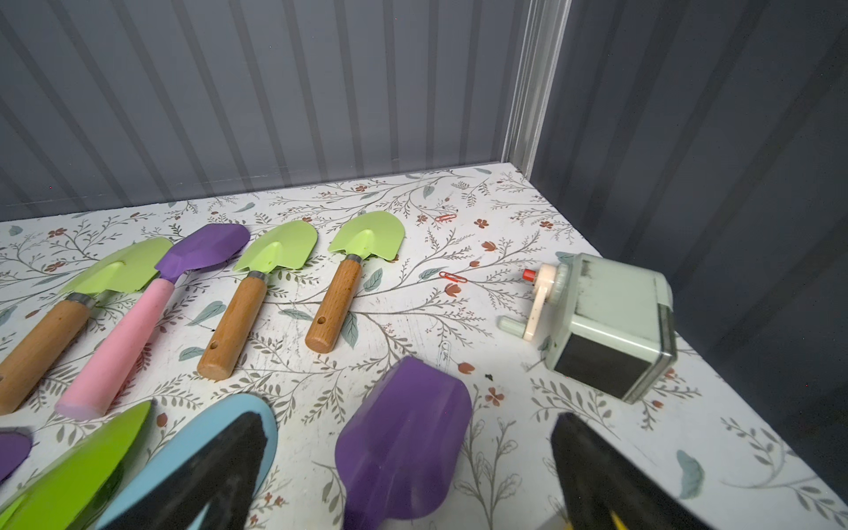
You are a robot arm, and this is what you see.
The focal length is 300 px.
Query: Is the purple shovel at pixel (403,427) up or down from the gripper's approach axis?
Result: down
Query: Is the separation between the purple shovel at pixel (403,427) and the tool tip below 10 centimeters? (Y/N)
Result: Y
